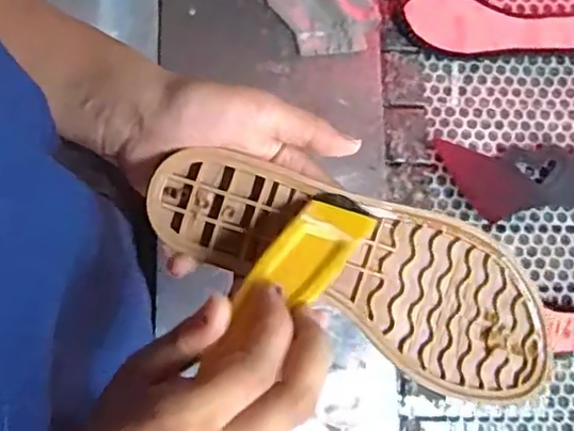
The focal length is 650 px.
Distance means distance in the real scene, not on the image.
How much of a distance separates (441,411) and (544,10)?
1.518ft

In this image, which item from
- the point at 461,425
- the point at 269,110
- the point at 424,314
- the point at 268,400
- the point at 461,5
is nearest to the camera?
the point at 268,400

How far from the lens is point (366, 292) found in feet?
1.164

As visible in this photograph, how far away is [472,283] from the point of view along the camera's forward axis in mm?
377

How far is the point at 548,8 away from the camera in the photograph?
76.5cm

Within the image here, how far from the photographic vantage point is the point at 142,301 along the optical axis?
0.448 metres

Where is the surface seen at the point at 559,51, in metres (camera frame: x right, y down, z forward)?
(0.302, -0.183, 0.744)

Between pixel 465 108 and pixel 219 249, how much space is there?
1.599 feet

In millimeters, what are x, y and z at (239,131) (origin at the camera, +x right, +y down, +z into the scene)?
(-23, -41, 315)

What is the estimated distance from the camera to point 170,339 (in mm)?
276

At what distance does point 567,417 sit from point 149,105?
1.880ft

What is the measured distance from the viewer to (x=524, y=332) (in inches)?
15.24

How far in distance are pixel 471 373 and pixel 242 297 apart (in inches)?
6.12

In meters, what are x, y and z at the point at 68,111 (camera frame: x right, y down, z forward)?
(-0.117, -0.056, 0.340)

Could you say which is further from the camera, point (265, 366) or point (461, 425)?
point (461, 425)

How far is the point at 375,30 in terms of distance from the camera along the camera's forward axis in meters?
0.703

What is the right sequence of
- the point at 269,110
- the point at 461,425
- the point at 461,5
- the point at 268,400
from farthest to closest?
the point at 461,5
the point at 461,425
the point at 269,110
the point at 268,400

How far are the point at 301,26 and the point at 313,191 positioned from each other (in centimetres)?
41.7

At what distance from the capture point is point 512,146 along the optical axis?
73.6 centimetres

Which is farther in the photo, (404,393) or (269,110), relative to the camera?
(404,393)

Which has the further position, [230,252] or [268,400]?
[230,252]

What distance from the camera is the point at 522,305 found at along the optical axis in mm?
388

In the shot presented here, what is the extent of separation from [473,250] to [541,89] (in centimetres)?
44.6
